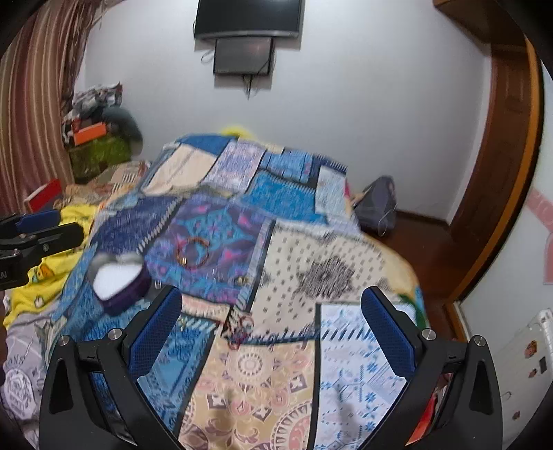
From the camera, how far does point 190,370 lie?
0.619 feet

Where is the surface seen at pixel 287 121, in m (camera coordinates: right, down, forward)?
(0.128, -0.764, 1.382)

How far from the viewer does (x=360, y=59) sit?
3.348ft

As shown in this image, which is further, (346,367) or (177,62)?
(177,62)

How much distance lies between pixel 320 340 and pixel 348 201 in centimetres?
65.6

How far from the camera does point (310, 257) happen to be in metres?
0.367

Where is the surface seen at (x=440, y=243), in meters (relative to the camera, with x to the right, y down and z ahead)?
(1.545, 0.135, 1.476)

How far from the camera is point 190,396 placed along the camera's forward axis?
0.523 ft

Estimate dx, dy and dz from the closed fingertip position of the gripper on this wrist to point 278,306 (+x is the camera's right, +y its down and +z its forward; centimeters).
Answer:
(1.1, 7.5, 16.5)

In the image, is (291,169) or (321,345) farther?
(291,169)

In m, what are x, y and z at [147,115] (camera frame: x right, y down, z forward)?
(-1.020, -0.950, 1.394)

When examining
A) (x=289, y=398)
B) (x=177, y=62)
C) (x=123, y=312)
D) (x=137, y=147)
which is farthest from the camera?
(x=137, y=147)

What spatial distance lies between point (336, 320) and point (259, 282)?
0.469ft

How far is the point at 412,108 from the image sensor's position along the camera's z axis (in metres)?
1.145

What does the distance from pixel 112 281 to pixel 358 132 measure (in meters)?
1.614

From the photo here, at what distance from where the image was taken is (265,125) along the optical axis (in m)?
1.416

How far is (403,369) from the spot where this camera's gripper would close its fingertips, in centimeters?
9.0

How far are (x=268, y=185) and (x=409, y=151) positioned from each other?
1.358 meters

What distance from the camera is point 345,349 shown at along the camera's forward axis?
20.2 centimetres

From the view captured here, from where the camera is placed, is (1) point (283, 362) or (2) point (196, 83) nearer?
(1) point (283, 362)

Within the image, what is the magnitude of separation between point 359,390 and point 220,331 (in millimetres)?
183

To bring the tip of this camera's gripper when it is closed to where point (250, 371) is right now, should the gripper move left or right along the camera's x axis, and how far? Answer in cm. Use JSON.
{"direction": "left", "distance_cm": 2.4}

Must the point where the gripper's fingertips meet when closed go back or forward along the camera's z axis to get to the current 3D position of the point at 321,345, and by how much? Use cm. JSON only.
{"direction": "forward", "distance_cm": 7.8}

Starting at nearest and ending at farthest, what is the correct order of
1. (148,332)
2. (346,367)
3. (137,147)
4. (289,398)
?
(148,332) < (289,398) < (346,367) < (137,147)

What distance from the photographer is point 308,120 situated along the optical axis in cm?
136.0

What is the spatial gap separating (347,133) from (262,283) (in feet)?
4.652

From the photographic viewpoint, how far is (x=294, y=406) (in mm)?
156
